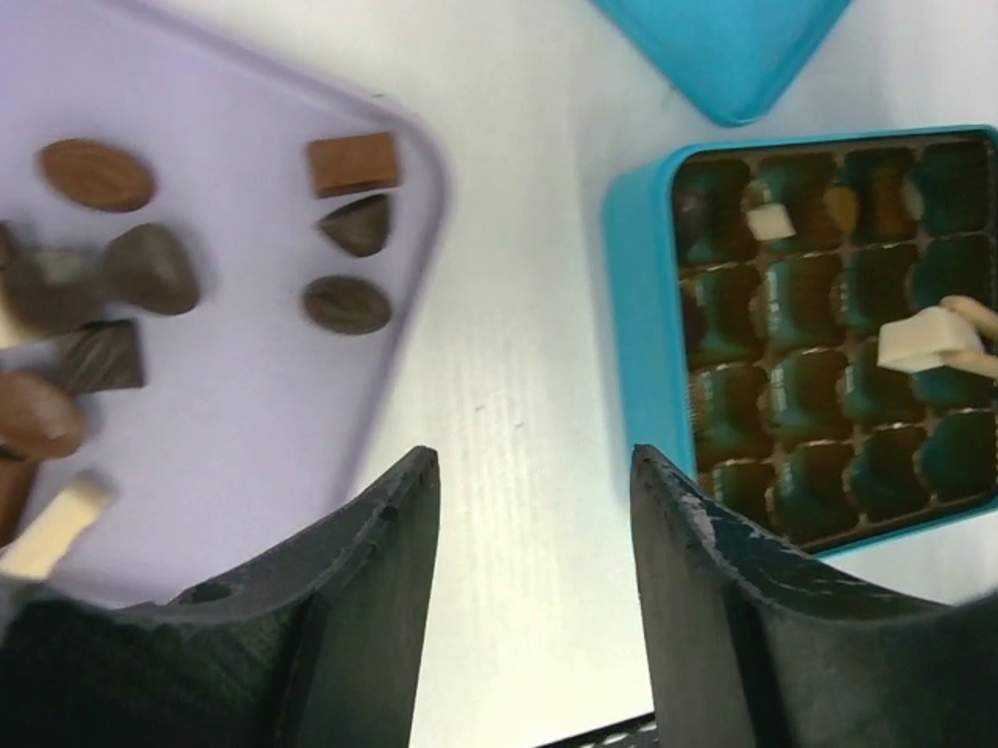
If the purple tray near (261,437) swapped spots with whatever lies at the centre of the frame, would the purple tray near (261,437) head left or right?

Right

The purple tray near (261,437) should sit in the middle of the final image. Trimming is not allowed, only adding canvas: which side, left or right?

Left

